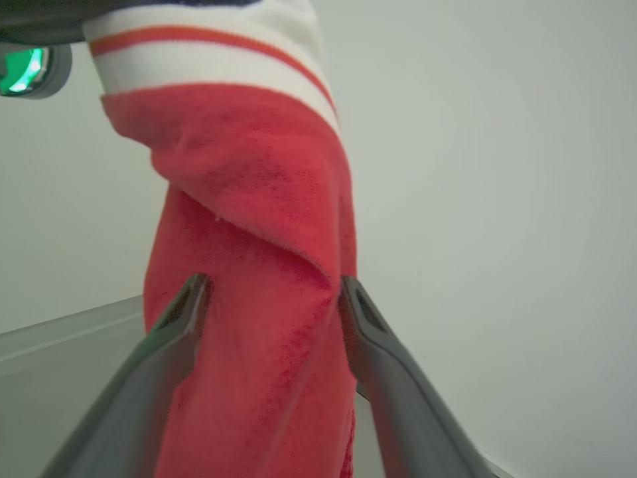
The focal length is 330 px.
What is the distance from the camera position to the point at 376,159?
0.762 metres

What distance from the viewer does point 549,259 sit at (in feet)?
1.930

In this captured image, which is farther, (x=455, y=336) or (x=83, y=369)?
(x=455, y=336)

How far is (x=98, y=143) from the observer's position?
0.575 m

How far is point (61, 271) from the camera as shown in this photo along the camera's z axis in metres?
0.619

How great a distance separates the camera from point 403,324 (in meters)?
0.767

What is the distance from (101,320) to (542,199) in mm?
944

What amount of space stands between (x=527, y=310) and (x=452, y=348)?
16.5 centimetres

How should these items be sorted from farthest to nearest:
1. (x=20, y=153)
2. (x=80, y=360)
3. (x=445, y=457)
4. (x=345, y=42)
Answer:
(x=345, y=42), (x=80, y=360), (x=20, y=153), (x=445, y=457)

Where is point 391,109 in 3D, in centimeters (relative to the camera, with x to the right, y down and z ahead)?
(15.0, -27.1, 72.8)

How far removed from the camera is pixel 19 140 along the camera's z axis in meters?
0.493

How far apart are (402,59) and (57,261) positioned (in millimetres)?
821

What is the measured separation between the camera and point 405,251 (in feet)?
2.438

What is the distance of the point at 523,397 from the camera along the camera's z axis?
63.3 centimetres

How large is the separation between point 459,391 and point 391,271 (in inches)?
11.60

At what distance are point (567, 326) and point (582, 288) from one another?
72mm

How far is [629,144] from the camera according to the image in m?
0.513

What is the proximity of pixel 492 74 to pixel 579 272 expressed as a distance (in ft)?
1.194

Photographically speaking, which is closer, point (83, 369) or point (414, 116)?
point (83, 369)

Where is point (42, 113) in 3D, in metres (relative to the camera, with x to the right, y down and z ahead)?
(-0.468, -0.216, 0.504)

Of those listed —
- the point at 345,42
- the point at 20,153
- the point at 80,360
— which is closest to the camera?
the point at 20,153

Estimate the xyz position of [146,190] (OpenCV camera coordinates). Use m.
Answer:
(-0.377, -0.107, 0.680)

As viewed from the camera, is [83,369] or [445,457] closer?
[445,457]
